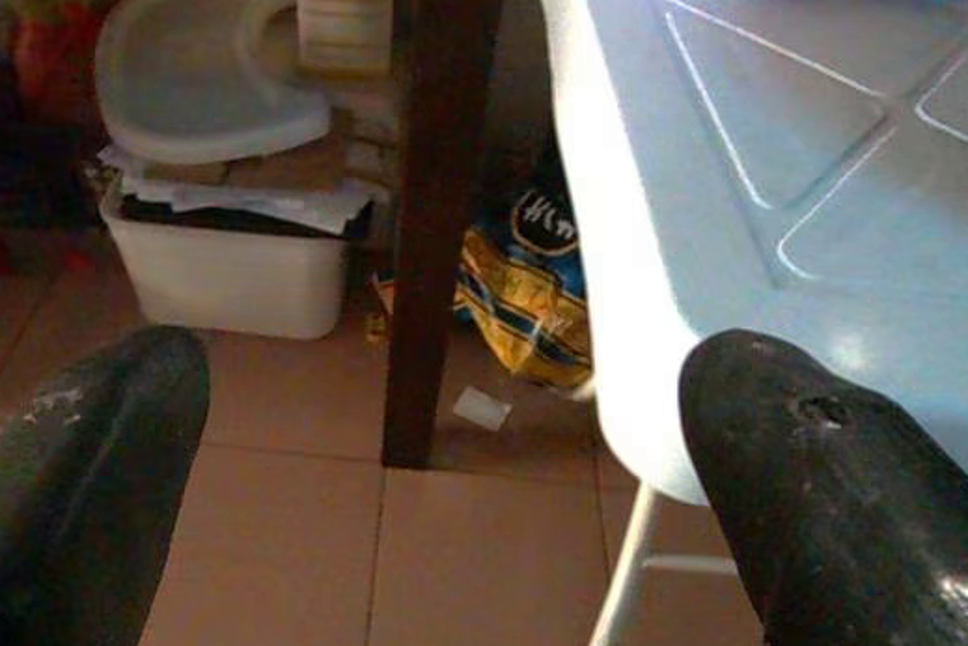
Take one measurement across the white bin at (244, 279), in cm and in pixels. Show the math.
True size ~ 30.2 cm
Edge pixels: (117, 246), (341, 305)
Size in pixels = sqrt((341 - 117)**2 + (305 - 246)**2) = 232 px
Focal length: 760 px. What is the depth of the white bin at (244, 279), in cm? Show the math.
Distance from the camera = focal length * true size / size in pixels = 760 * 30.2 / 232 = 98.9 cm
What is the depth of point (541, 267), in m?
0.93
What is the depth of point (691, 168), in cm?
20.6
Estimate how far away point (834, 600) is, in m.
0.07
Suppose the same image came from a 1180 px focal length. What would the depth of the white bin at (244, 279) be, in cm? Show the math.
Distance from the camera = focal length * true size / size in pixels = 1180 * 30.2 / 232 = 153.6 cm
